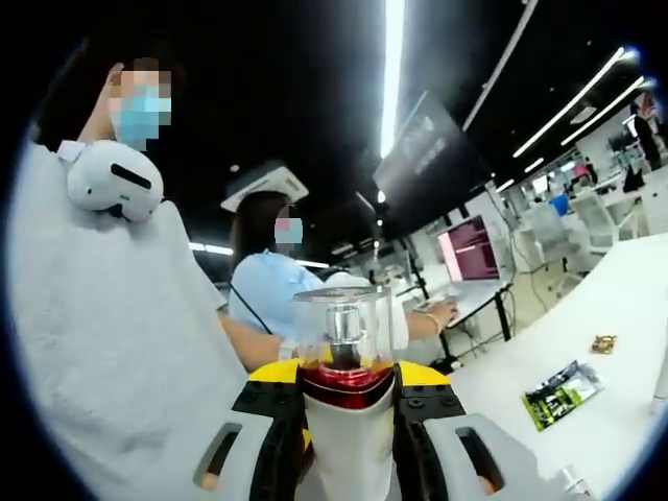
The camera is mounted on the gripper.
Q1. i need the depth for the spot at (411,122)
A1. 0.618 meters.

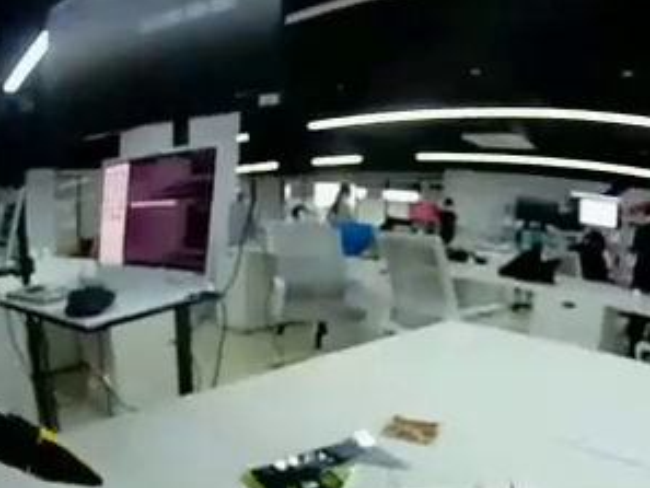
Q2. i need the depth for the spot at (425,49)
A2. 3.825 meters.

